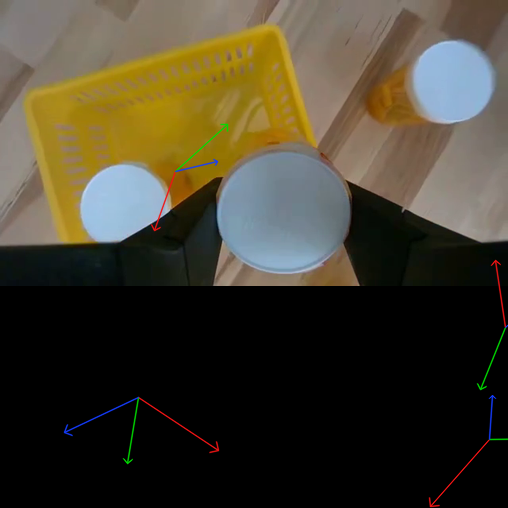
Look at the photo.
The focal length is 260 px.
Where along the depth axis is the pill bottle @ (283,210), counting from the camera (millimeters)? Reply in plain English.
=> The pill bottle @ (283,210) sits about 85 millimeters away.
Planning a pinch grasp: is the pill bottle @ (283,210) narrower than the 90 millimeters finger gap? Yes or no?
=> yes
